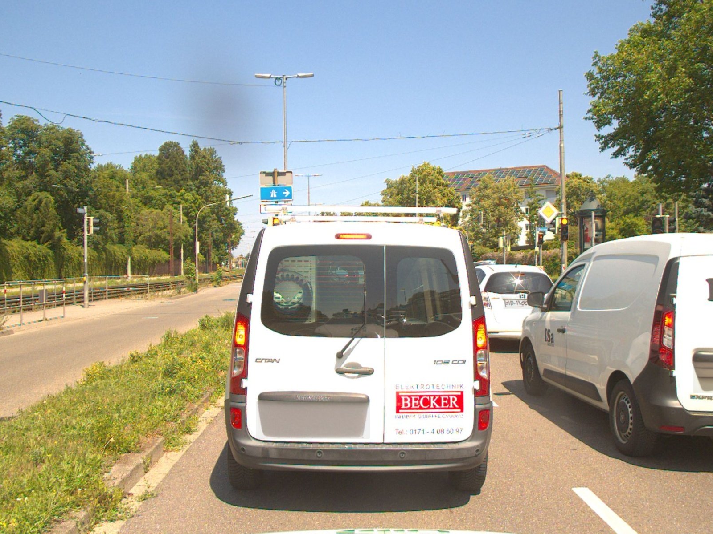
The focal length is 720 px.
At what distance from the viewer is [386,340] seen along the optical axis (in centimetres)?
435

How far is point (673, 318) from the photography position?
546 cm

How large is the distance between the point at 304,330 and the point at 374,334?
43 centimetres

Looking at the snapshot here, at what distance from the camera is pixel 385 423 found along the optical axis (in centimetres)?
425

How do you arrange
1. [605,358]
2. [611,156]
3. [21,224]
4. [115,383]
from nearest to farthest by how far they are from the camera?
[605,358] < [115,383] < [611,156] < [21,224]

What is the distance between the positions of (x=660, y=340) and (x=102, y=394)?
17.3 feet

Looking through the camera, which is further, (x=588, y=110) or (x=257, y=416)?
(x=588, y=110)

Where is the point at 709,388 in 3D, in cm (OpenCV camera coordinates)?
(264, 86, 539)

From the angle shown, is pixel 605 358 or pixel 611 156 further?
pixel 611 156

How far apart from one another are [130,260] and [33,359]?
70.6 metres

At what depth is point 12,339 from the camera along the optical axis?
1557 cm

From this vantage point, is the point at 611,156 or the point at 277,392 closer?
the point at 277,392

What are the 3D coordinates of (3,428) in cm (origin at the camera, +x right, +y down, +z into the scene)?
(-294, 129, 599)

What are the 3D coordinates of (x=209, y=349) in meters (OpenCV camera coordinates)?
(-2.21, 1.19, 10.82)

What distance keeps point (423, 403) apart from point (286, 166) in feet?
81.2

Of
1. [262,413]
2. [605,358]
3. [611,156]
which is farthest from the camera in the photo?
[611,156]

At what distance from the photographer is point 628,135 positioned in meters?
41.6

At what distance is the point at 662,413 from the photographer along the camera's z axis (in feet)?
17.9

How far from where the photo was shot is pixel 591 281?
7129mm

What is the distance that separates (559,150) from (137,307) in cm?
2497

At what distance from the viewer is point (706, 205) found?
195 feet

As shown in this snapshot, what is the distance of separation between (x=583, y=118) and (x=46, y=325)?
105 feet

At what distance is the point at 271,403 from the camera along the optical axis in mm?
4432
